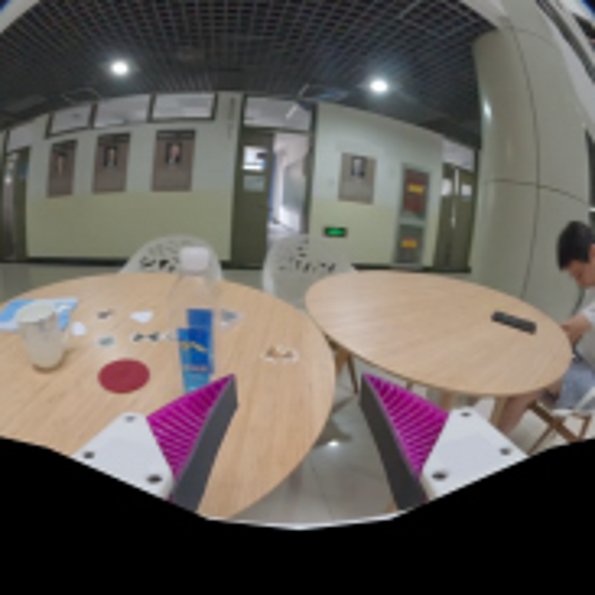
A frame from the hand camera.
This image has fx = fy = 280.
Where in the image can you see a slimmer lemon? Not in the image.
what depth is the round wooden table near (99, 424) at
No need to be exact. Say it as you would aloud. Twenty-six centimetres.
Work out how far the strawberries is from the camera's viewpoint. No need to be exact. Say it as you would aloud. Not in view.
Give the pixel coordinates of the dark phone. (515, 320)
Find the red round coaster and give the pixel. (125, 375)
Find the distance between the blue bottle and the camera. No need to be exact. Say it as you would aloud. Twenty-nine centimetres.
